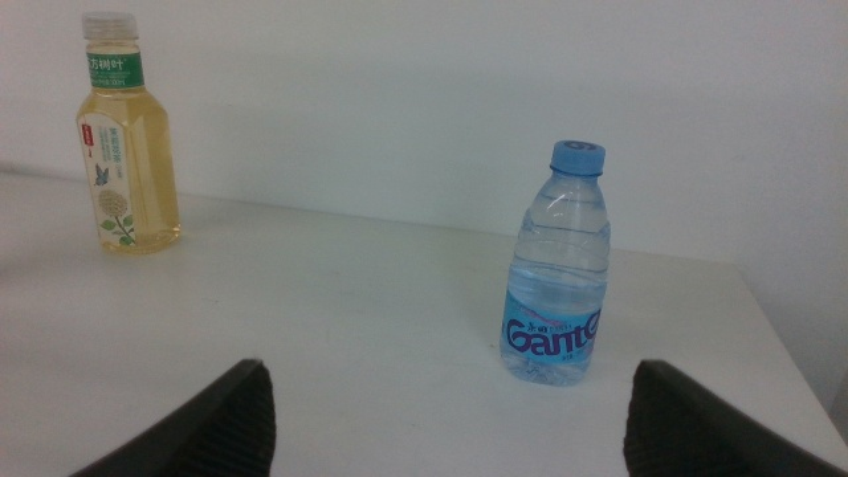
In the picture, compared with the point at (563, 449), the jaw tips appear higher.
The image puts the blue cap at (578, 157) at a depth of 13.8 inches.
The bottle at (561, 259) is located 10.6 inches from the end effector's fingertips.
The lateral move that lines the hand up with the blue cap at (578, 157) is 3.3 inches to the right.
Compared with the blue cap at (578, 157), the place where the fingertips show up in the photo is lower.
